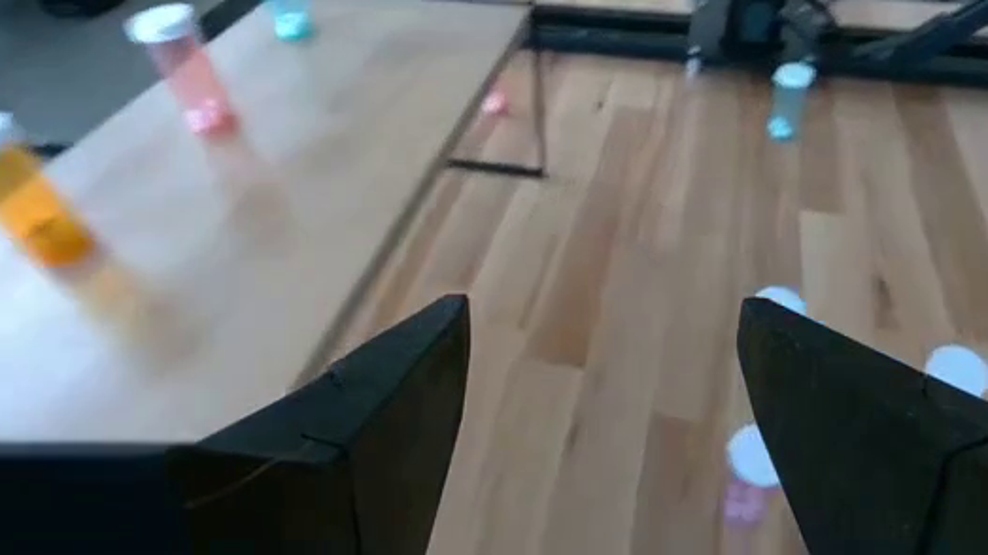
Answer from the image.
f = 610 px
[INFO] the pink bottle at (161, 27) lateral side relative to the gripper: left
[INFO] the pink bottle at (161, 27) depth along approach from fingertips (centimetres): 19.8
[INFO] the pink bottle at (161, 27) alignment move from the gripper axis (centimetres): left 19.7; up 4.4
